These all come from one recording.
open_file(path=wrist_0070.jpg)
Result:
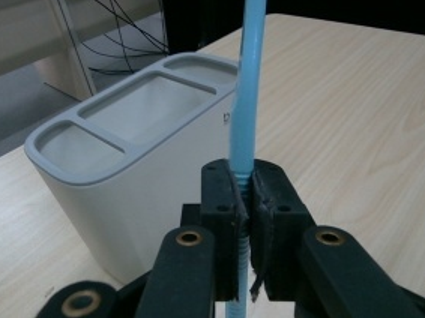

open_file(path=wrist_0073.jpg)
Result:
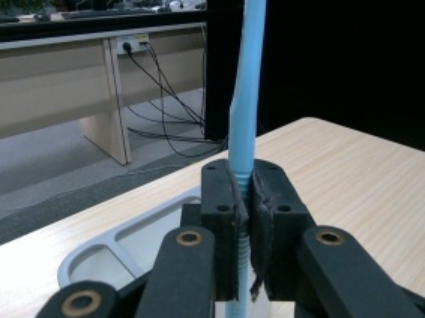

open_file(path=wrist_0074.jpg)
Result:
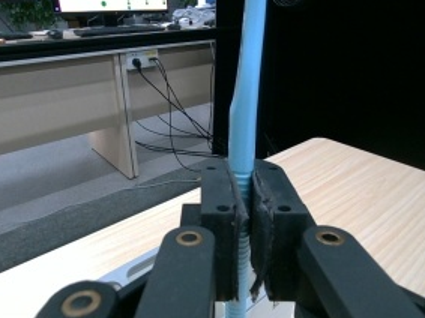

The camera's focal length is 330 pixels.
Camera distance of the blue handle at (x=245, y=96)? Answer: 0.1 m
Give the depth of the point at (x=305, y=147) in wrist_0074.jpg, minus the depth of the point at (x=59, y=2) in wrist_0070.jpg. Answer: -0.8 m
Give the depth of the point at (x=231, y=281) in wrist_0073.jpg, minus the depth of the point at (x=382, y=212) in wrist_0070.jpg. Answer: -0.2 m
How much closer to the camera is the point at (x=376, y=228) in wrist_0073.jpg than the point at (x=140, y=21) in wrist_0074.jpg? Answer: 1.5 m
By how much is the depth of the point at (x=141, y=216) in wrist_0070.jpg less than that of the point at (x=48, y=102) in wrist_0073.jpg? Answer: 1.3 m
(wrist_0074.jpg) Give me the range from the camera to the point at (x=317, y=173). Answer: 0.5 m
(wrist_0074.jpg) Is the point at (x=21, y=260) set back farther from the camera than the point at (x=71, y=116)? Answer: No
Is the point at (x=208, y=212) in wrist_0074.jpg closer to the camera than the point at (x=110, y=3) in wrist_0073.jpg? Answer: Yes
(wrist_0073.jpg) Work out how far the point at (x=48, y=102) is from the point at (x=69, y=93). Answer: 0.1 m
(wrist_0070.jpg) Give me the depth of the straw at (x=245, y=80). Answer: 0.1 m
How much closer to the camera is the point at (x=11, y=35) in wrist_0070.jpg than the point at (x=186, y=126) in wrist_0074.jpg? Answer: 0.8 m
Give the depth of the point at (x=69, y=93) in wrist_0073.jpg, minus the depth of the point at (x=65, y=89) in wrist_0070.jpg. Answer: -0.3 m
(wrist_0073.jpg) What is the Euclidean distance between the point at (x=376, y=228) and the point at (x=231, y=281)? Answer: 0.4 m
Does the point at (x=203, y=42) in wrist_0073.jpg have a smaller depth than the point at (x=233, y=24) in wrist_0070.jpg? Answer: No
